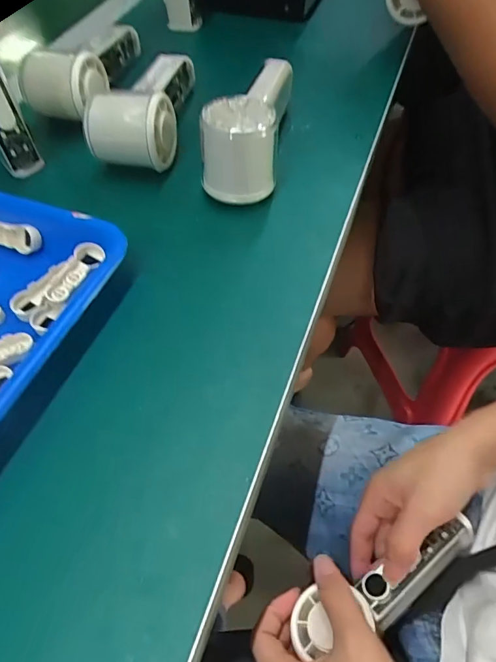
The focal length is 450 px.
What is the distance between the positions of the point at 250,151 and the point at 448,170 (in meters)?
0.41

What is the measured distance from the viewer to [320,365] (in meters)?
1.07

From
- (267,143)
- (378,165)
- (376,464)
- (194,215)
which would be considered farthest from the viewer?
(378,165)

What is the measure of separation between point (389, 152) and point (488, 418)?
0.38 metres

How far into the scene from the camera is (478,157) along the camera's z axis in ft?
1.95

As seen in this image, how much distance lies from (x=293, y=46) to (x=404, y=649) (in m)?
0.58

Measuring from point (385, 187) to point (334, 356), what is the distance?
53.7 centimetres

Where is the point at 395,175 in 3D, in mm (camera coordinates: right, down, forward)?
(196, -208, 600)

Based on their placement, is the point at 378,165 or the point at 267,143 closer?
the point at 267,143

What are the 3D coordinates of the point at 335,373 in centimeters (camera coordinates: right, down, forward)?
(20.9, 10.1, 107.7)

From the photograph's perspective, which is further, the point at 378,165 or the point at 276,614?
the point at 378,165

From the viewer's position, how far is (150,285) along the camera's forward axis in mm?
320

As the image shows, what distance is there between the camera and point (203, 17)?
1.725ft

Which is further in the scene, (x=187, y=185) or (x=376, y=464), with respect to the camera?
(x=376, y=464)

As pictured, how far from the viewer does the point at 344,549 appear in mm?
418

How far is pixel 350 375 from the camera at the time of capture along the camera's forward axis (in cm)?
107.7

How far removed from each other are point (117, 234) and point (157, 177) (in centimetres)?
8.2

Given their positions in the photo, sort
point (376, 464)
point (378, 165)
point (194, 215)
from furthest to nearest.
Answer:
1. point (378, 165)
2. point (376, 464)
3. point (194, 215)

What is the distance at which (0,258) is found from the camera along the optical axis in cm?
32.6

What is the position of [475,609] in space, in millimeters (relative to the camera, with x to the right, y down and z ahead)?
(169, 206, 334)

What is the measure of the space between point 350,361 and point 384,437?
65.5 centimetres

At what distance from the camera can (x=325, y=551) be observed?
431mm

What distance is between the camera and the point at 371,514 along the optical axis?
1.158 ft
